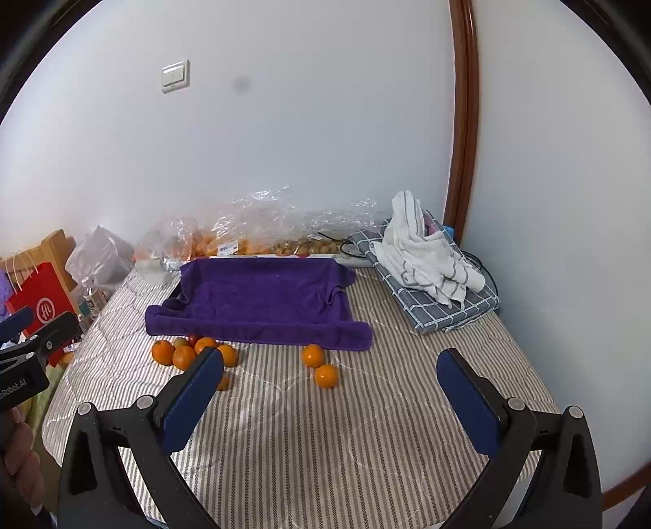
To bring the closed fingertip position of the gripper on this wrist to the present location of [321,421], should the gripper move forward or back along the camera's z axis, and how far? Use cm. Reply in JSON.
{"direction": "forward", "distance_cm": 14.6}

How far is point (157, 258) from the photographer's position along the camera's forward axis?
1.754ft

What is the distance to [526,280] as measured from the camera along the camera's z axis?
43.4 cm

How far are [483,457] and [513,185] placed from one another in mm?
549

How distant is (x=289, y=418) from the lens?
10.93 inches

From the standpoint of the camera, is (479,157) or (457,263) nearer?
(457,263)

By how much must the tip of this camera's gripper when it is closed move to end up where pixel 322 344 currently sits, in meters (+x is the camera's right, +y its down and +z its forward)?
(-0.014, 0.069, 0.251)

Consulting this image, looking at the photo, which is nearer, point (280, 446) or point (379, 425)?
point (280, 446)

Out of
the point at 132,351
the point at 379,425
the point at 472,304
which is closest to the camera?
the point at 379,425

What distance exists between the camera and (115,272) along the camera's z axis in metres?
0.574

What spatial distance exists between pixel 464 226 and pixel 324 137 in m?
0.478

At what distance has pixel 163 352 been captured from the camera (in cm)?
31.6

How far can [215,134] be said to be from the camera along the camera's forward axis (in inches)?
20.74

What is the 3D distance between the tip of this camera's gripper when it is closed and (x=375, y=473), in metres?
0.209

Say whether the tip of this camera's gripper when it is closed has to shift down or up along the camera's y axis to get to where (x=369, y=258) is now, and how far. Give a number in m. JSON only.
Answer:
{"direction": "up", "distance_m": 0.075}

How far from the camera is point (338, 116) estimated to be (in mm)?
540

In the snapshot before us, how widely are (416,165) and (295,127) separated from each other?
344mm

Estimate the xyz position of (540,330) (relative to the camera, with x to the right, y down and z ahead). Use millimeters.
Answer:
(449, 115, 386)

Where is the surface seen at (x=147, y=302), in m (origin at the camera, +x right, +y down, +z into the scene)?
(-0.407, 0.058, 0.450)

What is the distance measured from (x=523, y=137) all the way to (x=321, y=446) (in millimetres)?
687

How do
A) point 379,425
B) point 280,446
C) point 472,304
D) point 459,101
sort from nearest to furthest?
1. point 280,446
2. point 379,425
3. point 472,304
4. point 459,101

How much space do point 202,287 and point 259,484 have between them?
0.410 meters

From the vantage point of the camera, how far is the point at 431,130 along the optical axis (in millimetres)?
572

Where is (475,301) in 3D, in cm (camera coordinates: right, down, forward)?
(29.1, 4.9, 44.2)

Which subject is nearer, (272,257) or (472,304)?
(472,304)

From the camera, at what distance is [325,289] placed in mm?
483

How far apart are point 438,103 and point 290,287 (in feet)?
2.079
